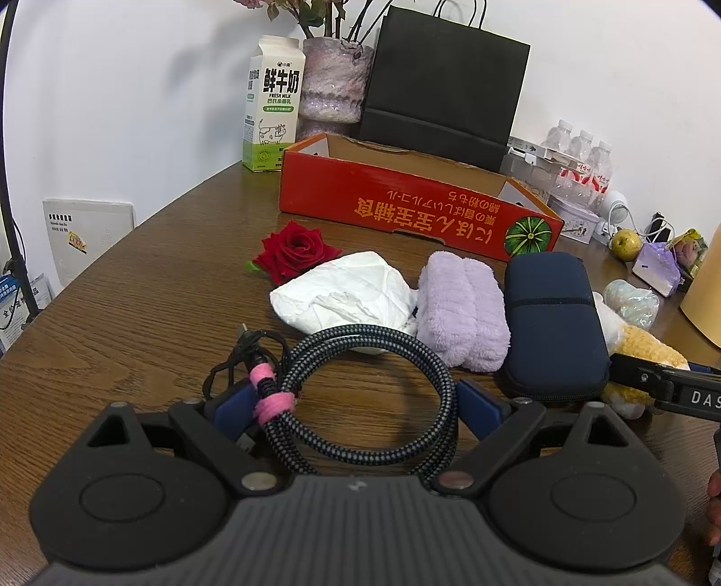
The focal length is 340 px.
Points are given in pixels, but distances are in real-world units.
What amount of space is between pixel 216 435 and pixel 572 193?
770mm

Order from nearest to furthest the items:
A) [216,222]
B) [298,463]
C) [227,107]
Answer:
[298,463] < [216,222] < [227,107]

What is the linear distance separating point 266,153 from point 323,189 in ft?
0.71

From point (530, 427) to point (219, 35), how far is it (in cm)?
79.1

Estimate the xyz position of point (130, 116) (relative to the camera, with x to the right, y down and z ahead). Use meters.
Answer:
(-0.541, -0.439, 0.573)

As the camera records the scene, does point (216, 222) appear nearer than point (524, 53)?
Yes

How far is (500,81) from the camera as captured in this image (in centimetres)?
44.1

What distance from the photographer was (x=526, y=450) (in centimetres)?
7.4

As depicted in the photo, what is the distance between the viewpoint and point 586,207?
0.61 meters

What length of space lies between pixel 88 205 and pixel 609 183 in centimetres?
137.2

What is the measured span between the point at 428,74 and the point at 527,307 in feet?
1.47

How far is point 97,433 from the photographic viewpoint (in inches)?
2.53

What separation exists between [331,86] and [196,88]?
0.34m

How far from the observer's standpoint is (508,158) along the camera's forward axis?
0.53 m

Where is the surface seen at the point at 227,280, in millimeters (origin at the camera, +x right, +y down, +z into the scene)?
(-99, -15, 240)

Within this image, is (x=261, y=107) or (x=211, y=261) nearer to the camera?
(x=211, y=261)

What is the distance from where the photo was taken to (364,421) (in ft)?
0.53

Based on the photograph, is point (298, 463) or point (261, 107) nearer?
point (298, 463)

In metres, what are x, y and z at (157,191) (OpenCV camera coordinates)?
(-0.493, -0.266, 0.686)

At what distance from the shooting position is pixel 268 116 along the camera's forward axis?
454 millimetres

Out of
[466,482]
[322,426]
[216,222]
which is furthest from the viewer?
[216,222]

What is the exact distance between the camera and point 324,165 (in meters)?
0.33

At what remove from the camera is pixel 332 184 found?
340 mm
